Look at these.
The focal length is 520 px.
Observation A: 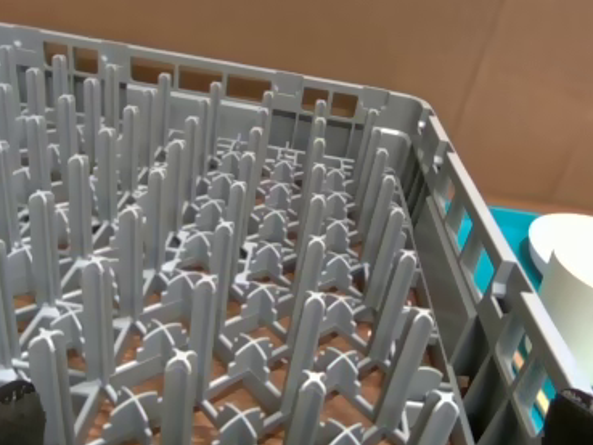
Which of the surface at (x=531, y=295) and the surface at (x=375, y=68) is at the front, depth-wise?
The nearer one is the surface at (x=531, y=295).

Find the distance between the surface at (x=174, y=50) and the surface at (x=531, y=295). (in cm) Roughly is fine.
approx 47 cm

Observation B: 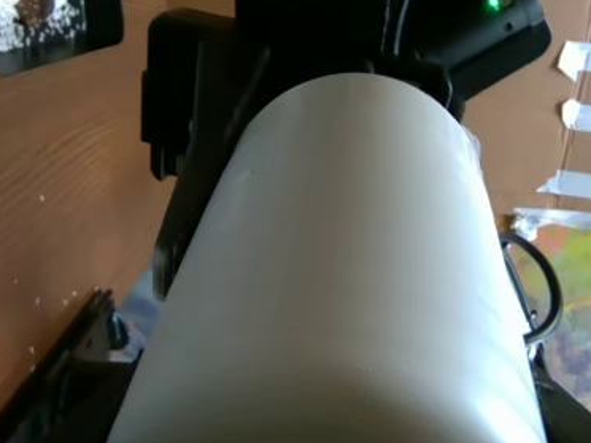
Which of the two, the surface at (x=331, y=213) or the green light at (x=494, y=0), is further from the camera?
That's the green light at (x=494, y=0).

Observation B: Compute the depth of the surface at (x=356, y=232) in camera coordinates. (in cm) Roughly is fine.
The surface at (x=356, y=232) sits about 8 cm away.

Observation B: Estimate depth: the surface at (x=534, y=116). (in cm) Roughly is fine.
97 cm, roughly.

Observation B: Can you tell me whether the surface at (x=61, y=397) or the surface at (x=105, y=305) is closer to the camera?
The nearer one is the surface at (x=61, y=397).

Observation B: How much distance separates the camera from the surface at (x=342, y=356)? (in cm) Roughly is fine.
Maybe 6 cm.

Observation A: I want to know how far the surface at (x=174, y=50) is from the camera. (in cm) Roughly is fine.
It's 58 cm away.

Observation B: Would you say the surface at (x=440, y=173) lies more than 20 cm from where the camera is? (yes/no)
no

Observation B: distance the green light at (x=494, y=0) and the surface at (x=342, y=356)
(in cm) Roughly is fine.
About 19 cm apart.

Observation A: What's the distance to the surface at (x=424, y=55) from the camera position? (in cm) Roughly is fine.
Roughly 56 cm from the viewpoint.

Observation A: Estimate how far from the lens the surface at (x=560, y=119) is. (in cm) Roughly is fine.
Approximately 59 cm.

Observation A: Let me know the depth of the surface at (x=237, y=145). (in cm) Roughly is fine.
About 55 cm.

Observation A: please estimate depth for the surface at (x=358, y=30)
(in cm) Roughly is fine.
56 cm or so.

